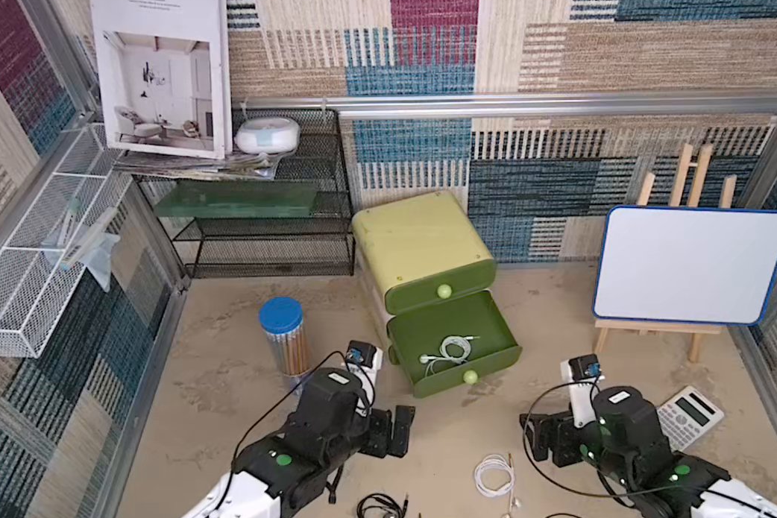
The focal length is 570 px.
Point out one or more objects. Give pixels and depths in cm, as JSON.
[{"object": "green drawer cabinet", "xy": [429, 272], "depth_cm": 92.4}, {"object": "black wire shelf rack", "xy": [297, 222], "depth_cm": 116.5}, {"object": "Inedia magazine", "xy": [164, 9], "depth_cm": 77.2}, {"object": "white wire basket", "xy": [12, 305], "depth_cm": 71.9}, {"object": "white oval device", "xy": [266, 136], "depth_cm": 88.3}, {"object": "blue framed whiteboard", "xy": [719, 266], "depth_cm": 96.4}]
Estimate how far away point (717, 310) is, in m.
1.02
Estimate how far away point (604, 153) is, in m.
1.07
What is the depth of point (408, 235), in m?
0.98
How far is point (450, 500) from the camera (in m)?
0.91
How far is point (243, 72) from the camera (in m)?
0.92
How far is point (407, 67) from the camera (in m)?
0.93
